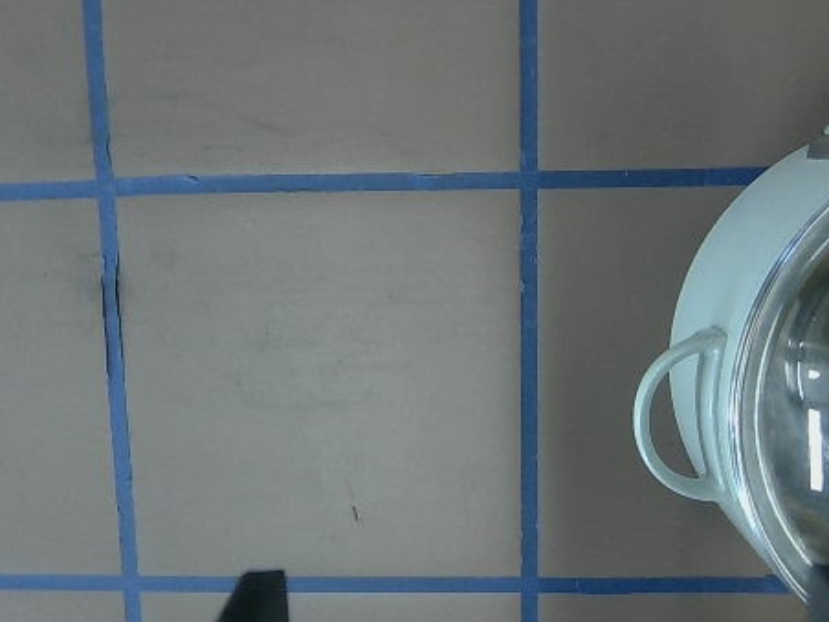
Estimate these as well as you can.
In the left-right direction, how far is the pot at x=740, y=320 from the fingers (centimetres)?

Right: 9.6 cm

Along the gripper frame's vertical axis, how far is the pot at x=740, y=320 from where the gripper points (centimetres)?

Up: 2.2 cm

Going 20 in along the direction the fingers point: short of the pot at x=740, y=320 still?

Nope

